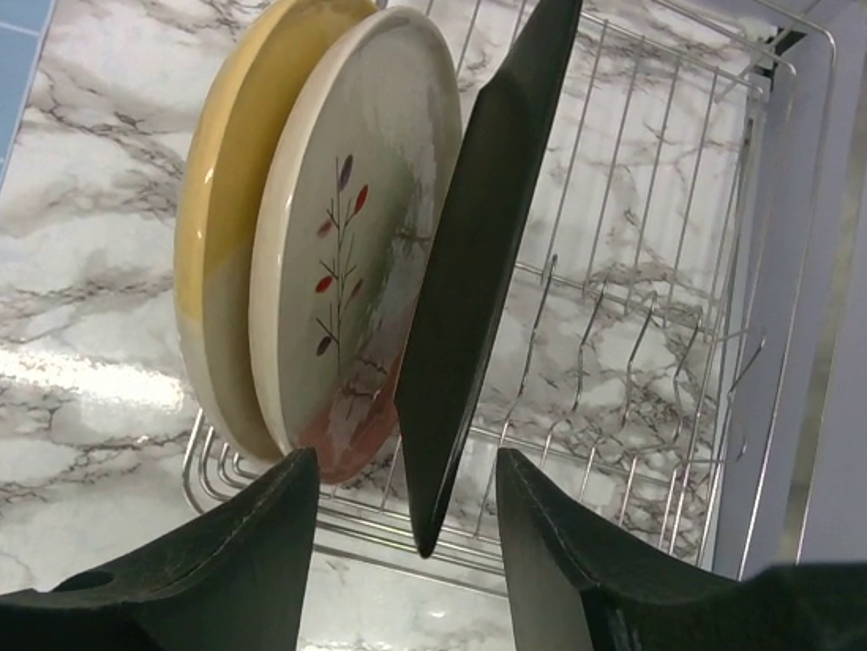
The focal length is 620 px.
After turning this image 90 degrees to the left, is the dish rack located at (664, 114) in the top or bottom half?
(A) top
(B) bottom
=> A
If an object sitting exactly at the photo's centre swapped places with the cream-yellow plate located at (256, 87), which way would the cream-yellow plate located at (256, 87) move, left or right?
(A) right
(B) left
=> A
